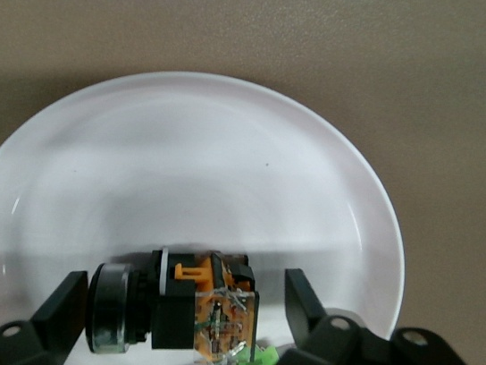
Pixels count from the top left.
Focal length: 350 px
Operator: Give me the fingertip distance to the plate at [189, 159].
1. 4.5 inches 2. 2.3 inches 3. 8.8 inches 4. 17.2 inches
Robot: 2
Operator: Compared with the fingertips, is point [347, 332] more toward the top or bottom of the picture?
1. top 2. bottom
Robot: 2
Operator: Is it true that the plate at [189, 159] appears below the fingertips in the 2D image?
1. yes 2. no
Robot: 2
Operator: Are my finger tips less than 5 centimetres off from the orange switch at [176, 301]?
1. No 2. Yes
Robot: 2
